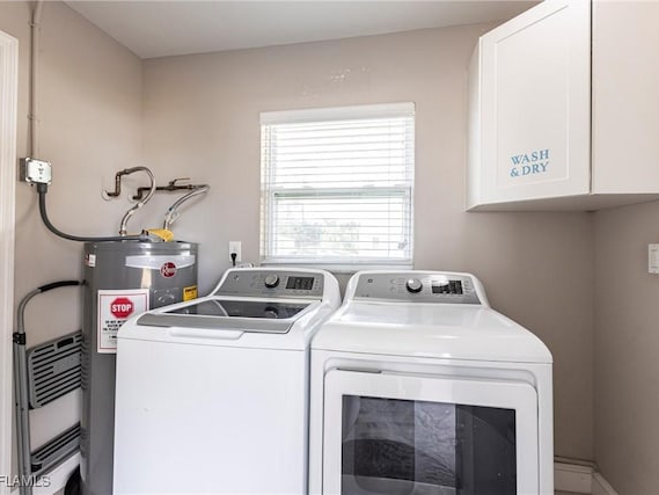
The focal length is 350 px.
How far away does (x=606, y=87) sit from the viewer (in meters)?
1.10

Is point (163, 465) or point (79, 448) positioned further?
point (79, 448)

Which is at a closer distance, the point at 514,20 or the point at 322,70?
the point at 514,20

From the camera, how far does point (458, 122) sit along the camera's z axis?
6.01 feet

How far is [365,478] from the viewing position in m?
1.08

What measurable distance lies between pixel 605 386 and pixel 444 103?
1.61m

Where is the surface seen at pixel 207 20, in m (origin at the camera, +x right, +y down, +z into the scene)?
(-0.64, -1.21, 1.86)

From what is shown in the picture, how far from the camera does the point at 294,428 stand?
1.08 metres

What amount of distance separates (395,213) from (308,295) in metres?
0.67

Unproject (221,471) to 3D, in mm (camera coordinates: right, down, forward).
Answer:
(-349, 727, 1139)

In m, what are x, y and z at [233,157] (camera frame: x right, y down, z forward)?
(-0.58, -0.55, 2.12)

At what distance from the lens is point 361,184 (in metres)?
1.97

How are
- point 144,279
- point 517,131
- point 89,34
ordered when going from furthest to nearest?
point 89,34 → point 144,279 → point 517,131

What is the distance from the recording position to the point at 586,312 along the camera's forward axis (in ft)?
5.60

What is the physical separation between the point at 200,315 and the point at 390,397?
73 centimetres

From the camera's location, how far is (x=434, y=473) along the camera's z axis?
3.47ft

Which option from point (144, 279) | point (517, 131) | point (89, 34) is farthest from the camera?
point (89, 34)

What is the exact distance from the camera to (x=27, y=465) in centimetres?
152

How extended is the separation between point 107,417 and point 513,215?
2.19 meters

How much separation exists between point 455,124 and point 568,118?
0.72m

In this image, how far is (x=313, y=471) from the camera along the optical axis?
1.08 metres

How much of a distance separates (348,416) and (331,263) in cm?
102
